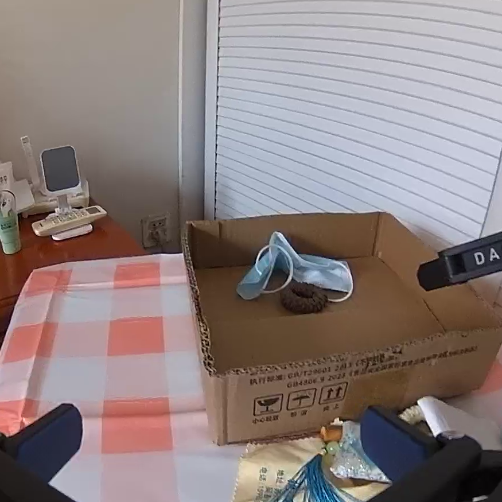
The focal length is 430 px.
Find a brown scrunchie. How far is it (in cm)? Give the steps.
Pixel: (302, 300)
Endpoints: (280, 294), (330, 304)
Span in pixels = sqrt((330 - 280)^2 + (304 - 294)^2) = 51 px
True span ≈ 5.2 cm
Distance = focal length * true span / span in pixels = 430 * 5.2 / 51 = 43.8 cm
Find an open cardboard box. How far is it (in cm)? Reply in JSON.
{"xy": [347, 376], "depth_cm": 28.5}
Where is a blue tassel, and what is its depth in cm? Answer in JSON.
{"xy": [306, 498], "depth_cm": 25.6}
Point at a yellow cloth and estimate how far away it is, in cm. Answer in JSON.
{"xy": [277, 479], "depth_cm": 28.3}
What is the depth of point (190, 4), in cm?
83.5
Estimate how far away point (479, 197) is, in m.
0.50
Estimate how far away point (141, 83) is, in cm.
90.7
